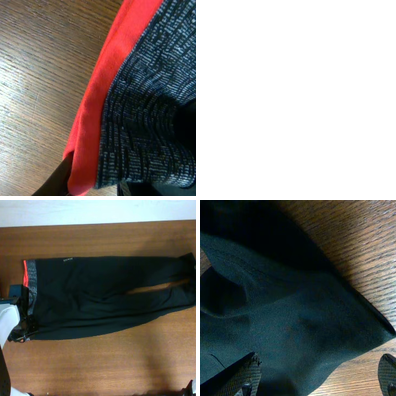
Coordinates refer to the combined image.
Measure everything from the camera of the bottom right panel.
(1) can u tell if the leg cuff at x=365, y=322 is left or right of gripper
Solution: Right
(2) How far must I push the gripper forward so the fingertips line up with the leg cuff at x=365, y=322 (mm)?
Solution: 17 millimetres
